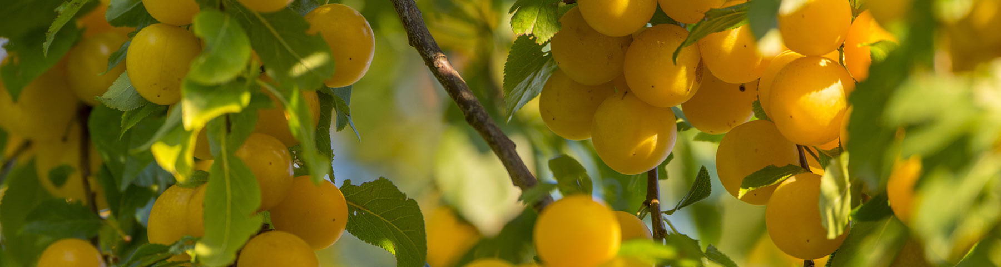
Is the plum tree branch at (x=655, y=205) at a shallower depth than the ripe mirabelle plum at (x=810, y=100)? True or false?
false

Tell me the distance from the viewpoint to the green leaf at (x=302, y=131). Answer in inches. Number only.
11.2

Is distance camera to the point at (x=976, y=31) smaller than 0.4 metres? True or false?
true

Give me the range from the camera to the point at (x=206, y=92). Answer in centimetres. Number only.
27.8

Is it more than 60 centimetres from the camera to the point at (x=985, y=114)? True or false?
false

